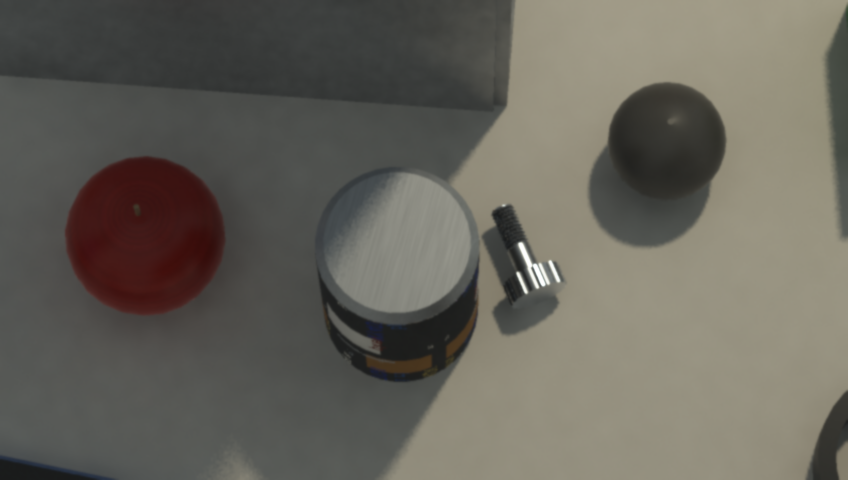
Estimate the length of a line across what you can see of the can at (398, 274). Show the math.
Real size ≈ 7.2 cm
Edge pixels: (318, 274), (478, 274)
Size in pixels = 478 - 318 = 160 px
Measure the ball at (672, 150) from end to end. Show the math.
Real size ≈ 5.6 cm
Edge pixels: (634, 92), (699, 189)
Size in pixels = √((699 - 634)² + (189 - 92)²) = 117 px
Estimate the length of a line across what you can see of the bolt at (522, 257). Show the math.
Real size ≈ 5.0 cm
Edge pixels: (499, 206), (542, 301)
Size in pixels = √((542 - 499)² + (301 - 206)²) = 104 px
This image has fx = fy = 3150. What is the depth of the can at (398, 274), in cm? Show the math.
Distance from the camera = focal length × real size / size in pixels = 3150 × 7.2 / 160 = 141.8 cm
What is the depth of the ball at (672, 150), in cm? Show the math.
Distance from the camera = focal length × real size / size in pixels = 3150 × 5.6 / 117 = 150.8 cm
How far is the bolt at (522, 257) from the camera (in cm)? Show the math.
Distance from the camera = focal length × real size / size in pixels = 3150 × 5.0 / 104 = 151.4 cm
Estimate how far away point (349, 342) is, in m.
1.463
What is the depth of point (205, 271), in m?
1.475
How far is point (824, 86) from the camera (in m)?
1.547
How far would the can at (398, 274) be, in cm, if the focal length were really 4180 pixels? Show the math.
Distance from the camera = focal length × real size / size in pixels = 4180 × 7.2 / 160 = 188.1 cm
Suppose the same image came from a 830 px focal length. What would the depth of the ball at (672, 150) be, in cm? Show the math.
Distance from the camera = focal length × real size / size in pixels = 830 × 5.6 / 117 = 39.7 cm
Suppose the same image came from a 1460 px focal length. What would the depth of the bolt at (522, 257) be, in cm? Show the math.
Distance from the camera = focal length × real size / size in pixels = 1460 × 5.0 / 104 = 70.2 cm
